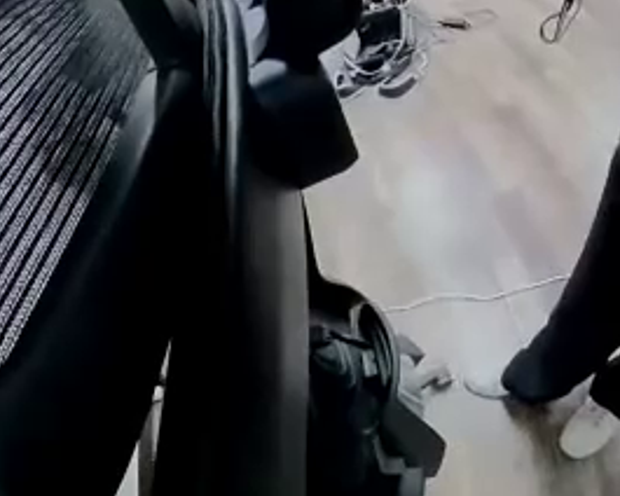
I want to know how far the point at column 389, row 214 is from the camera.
The point at column 389, row 214 sits about 138.5cm away.
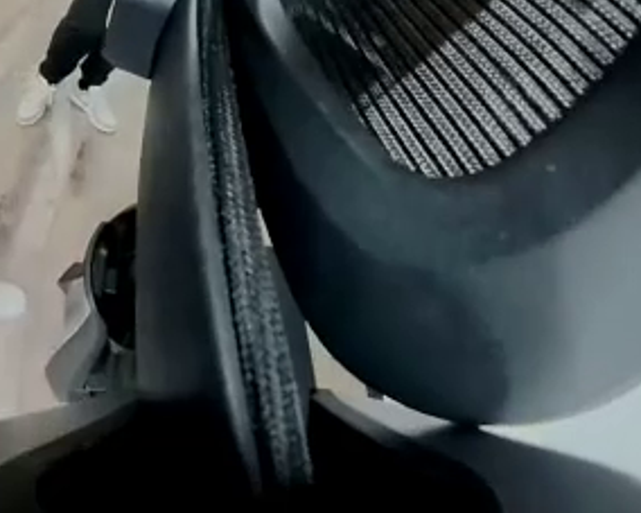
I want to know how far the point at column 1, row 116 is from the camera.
The point at column 1, row 116 sits about 84.8cm away.
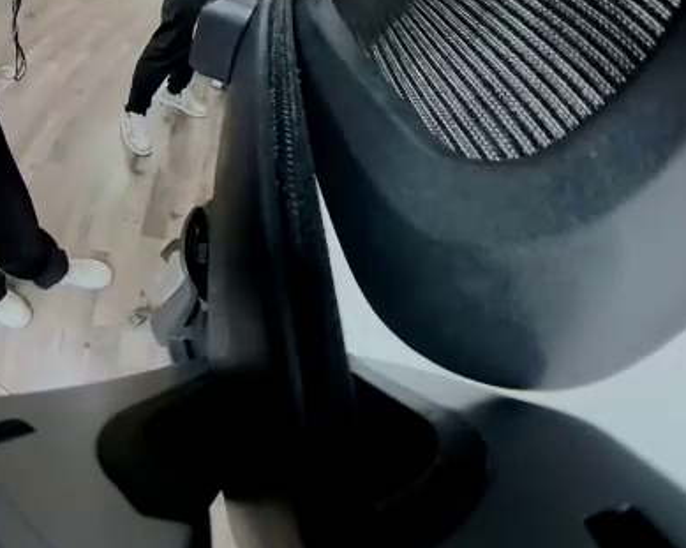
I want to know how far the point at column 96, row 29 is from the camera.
The point at column 96, row 29 sits about 77.7cm away.
